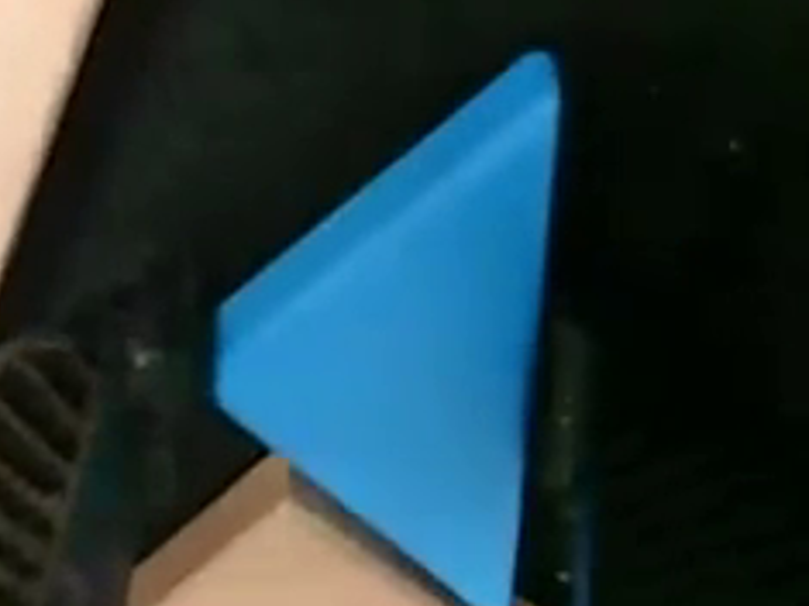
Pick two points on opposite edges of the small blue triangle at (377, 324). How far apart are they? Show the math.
Physical size ≈ 2.4 cm
Opposite edges: (219, 310), (538, 339)
Size in the image = √((538 - 219)² + (339 - 310)²) = 320 px
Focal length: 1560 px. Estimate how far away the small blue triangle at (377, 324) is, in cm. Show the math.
Distance = focal length × physical size / size in the image = 1560 × 2.4 / 320 = 11.7 cm
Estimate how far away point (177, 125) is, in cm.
11.2
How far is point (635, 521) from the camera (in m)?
0.098
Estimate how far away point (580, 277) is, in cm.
11.5
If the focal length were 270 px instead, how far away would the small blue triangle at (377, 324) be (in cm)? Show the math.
Distance = focal length × physical size / size in the image = 270 × 2.4 / 320 = 2.0 cm
